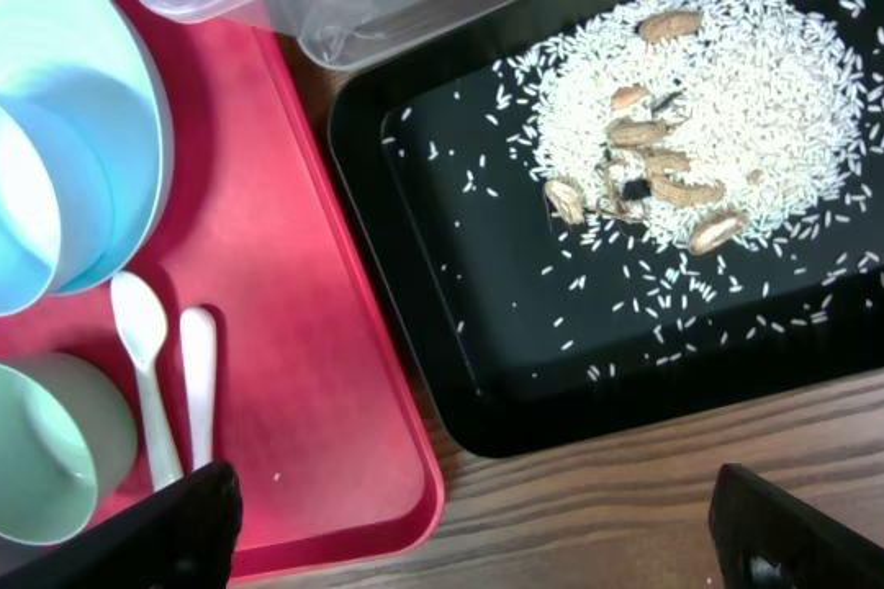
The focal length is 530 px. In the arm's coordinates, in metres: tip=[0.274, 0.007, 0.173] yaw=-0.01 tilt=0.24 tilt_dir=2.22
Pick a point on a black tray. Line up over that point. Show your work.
Black tray: pixel (521, 403)
Spot straight below the gripper: (529, 278)
Offset right in the picture ~ -0.003 m
Offset up in the picture ~ -0.068 m
Picture right, in the arm's axes = (cos(yaw), sin(yaw)) = (cos(-0.01), sin(-0.01)) = (1.000, -0.010)
Picture up, in the arm's axes = (-sin(yaw), cos(yaw)) = (0.010, 1.000)
Move = offset right * picture right + offset up * picture up = -0.003 * (1.000, -0.010) + (-0.068) * (0.010, 1.000) = (-0.004, -0.068) m
Goal = tip + move = (0.274, 0.007) + (-0.004, -0.068) = (0.270, -0.061) m
Length of the move = sqrt((-0.004)**2 + (-0.068)**2) = 0.068 m
Already lined up (within 0.02 m)? 0.068 >= 0.02, so no
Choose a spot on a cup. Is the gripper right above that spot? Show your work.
Cup: pixel (33, 195)
Spot straight below the gripper: (529, 278)
Offset right in the picture ~ -0.283 m
Offset up in the picture ~ 0.039 m
Picture right, in the arm's axes = (cos(yaw), sin(yaw)) = (cos(-0.01), sin(-0.01)) = (1.000, -0.010)
Picture up, in the arm's axes = (-sin(yaw), cos(yaw)) = (0.010, 1.000)
Move = offset right * picture right + offset up * picture up = -0.283 * (1.000, -0.010) + 0.039 * (0.010, 1.000) = (-0.283, 0.042) m
Goal = tip + move = (0.274, 0.007) + (-0.283, 0.042) = (-0.009, 0.049) m
Length of the move = sqrt((-0.283)**2 + 0.042**2) = 0.286 m
Lined up (within 0.02 m)? 0.286 >= 0.02, so no
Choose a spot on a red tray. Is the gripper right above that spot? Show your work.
Red tray: pixel (248, 254)
Spot straight below the gripper: (529, 278)
Offset right in the picture ~ -0.155 m
Offset up in the picture ~ 0.007 m
Picture right, in the arm's axes = (cos(yaw), sin(yaw)) = (cos(-0.01), sin(-0.01)) = (1.000, -0.010)
Picture up, in the arm's axes = (-sin(yaw), cos(yaw)) = (0.010, 1.000)
Move = offset right * picture right + offset up * picture up = -0.155 * (1.000, -0.010) + 0.007 * (0.010, 1.000) = (-0.155, 0.009) m
Goal = tip + move = (0.274, 0.007) + (-0.155, 0.009) = (0.119, 0.016) m
Length of the move = sqrt((-0.155)**2 + 0.009**2) = 0.155 m
Lined up (within 0.02 m)? 0.155 >= 0.02, so no
